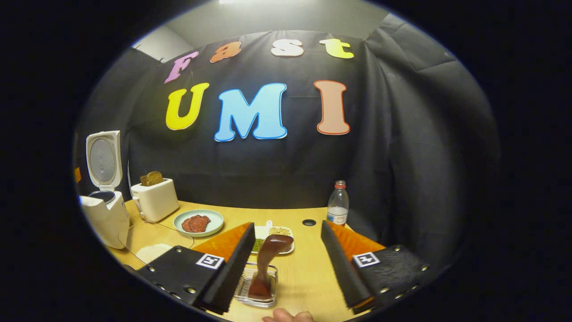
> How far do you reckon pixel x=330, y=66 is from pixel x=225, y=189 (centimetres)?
87.9 centimeters
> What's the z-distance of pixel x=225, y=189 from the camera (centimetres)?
62.5 centimeters
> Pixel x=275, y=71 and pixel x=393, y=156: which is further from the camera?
Pixel x=275, y=71
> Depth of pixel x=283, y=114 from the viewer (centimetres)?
57.5 centimeters
